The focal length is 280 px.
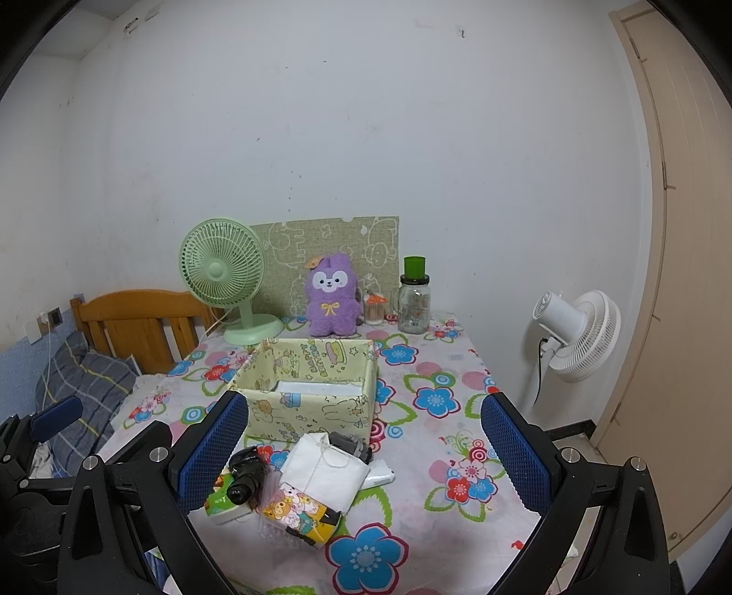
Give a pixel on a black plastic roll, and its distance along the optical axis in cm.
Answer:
(244, 476), 25.5 cm

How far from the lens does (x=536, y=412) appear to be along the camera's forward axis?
0.98 metres

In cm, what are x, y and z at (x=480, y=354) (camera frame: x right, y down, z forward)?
(38.7, 13.5, 87.2)

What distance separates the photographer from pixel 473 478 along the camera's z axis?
0.30 m

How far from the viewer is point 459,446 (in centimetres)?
35.3

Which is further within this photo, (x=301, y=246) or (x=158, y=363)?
(x=158, y=363)

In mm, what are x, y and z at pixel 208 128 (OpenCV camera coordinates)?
(-469, -560, 619)

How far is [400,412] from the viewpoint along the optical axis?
43.2 cm

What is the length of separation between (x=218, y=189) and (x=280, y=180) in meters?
0.20

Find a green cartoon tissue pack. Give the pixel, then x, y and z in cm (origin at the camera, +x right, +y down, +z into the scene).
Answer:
(219, 501), at (-16.8, 21.9, 24.4)

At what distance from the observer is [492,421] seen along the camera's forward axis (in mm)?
98

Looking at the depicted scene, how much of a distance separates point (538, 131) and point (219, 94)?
3.179ft

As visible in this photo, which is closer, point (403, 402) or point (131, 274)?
point (403, 402)

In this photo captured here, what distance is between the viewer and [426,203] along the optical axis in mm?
712

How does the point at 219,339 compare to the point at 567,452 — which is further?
the point at 219,339

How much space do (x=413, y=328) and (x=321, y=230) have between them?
36.1 centimetres

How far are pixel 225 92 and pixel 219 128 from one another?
0.13 metres

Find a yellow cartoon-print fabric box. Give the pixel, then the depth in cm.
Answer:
[316,397], 33.1 cm

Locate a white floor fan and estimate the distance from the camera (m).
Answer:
(576, 336), 0.625 m

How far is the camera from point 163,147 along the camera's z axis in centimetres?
62.7

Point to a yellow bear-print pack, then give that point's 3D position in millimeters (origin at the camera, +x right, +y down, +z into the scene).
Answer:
(300, 508), at (-66, 204, 239)

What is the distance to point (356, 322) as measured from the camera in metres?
0.71

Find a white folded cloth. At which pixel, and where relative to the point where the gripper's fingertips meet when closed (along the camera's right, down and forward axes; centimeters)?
(327, 469), offset (-4.1, 13.8, 15.1)
